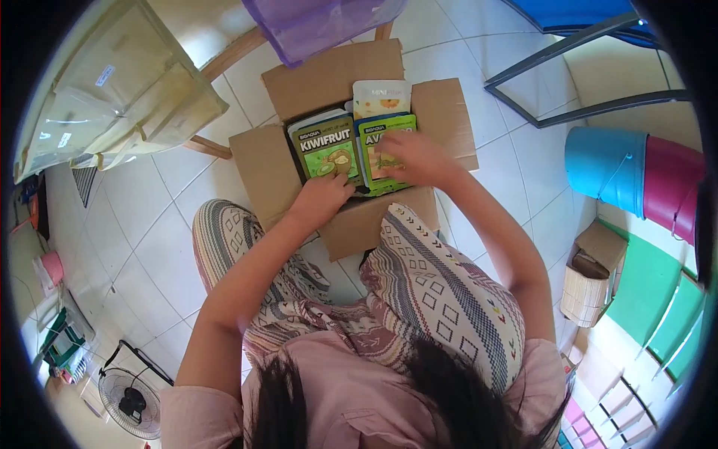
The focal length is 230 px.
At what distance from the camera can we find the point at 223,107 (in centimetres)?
27.4

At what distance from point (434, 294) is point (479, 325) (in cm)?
6.4

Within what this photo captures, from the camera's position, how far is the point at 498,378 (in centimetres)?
14.0

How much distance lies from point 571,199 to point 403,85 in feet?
2.73

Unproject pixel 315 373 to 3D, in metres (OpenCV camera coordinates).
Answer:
(-0.040, 0.126, 0.175)

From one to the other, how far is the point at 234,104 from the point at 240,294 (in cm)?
43.5

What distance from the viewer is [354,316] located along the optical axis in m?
0.36

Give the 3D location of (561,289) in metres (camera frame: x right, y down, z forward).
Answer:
(0.987, 0.279, 0.778)

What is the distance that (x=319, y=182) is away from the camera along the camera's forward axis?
1.267 feet

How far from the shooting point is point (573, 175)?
59.7cm

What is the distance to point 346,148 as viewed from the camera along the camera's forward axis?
0.42 m

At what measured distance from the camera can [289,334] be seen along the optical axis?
39.0 centimetres

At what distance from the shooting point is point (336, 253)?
0.48 metres

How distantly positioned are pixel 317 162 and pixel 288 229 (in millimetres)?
148

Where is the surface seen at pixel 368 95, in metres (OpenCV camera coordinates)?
(0.013, -0.250, 0.366)

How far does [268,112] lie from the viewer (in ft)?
1.42
